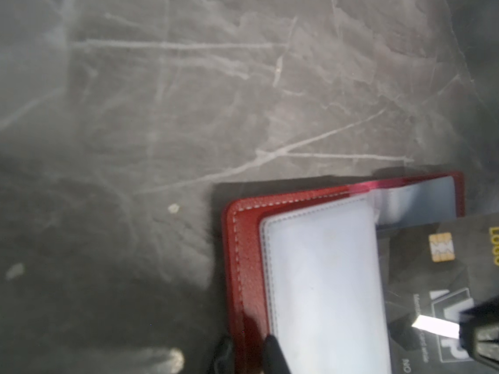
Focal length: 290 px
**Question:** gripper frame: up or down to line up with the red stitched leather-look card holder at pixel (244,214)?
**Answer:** up

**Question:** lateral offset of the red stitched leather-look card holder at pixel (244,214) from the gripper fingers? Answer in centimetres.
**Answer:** left 0.4 cm

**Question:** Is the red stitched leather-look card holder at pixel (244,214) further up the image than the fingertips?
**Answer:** yes

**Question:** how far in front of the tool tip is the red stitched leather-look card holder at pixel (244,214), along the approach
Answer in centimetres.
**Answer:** about 1.9 cm

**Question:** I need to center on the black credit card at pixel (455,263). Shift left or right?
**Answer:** right

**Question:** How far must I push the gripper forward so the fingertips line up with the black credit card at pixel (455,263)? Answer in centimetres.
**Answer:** about 3.0 cm

